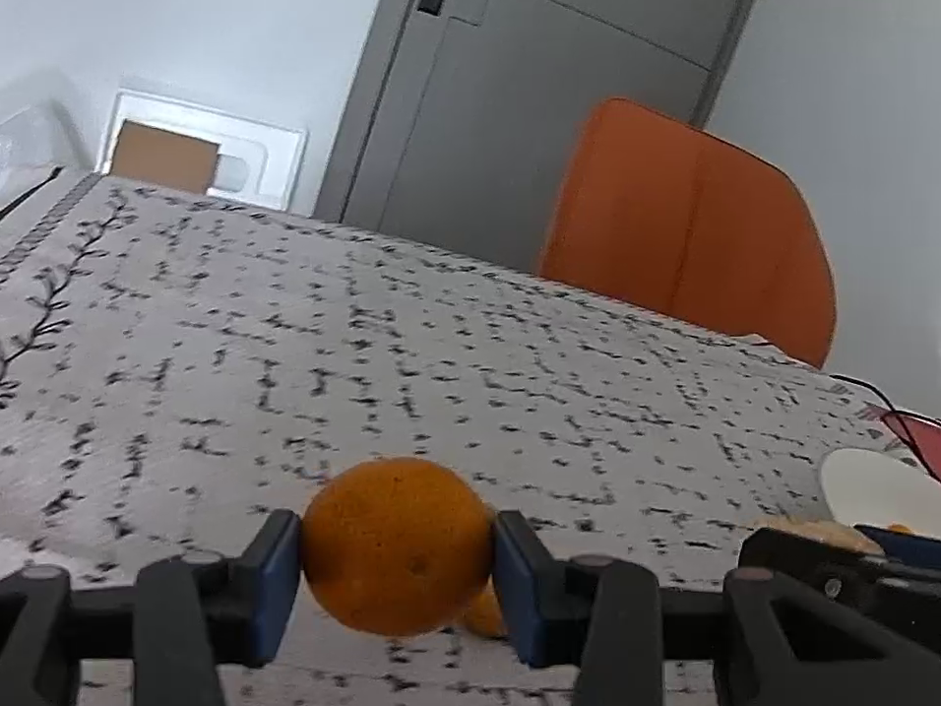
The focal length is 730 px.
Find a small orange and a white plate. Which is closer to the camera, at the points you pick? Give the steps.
Small orange: pixel (399, 550), depth: about 12.9 cm
White plate: pixel (869, 488), depth: about 36.7 cm
Comparison: 12.9 < 36.7
Closer: small orange
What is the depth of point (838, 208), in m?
1.235
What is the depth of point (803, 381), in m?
0.561
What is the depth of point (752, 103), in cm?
155.0
